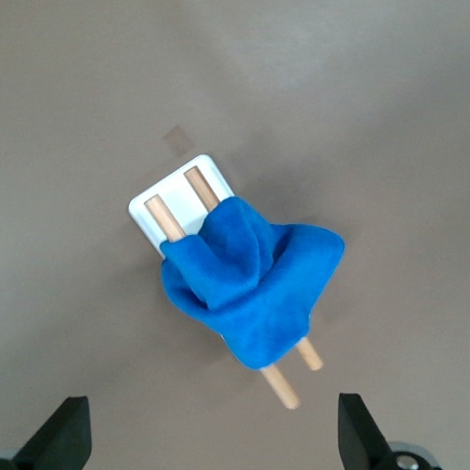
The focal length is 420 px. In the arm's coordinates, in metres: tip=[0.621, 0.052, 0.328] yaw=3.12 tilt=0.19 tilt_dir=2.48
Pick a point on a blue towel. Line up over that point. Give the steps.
Blue towel: at (247, 276)
Going straight down, the gripper lands at: (193, 272)
Error right in the image ≈ 0.046 m
Error up in the image ≈ -0.008 m
Image right, in the arm's axes = (cos(yaw), sin(yaw)) = (cos(3.12), sin(3.12)) = (-1.000, 0.022)
Image up, in the arm's axes = (-sin(yaw), cos(yaw)) = (-0.022, -1.000)
Move = error right * image right + error up * image up = 0.046 * (-1.000, 0.022) + (-0.008) * (-0.022, -1.000) = (-0.046, 0.009) m
New position = tip + move = (0.621, 0.052) + (-0.046, 0.009) = (0.575, 0.061) m
Length of the move = sqrt((-0.046)^2 + 0.009^2) = 0.047 m
Lined up to begin with (within 0.02 m)? 0.047 >= 0.02, so no
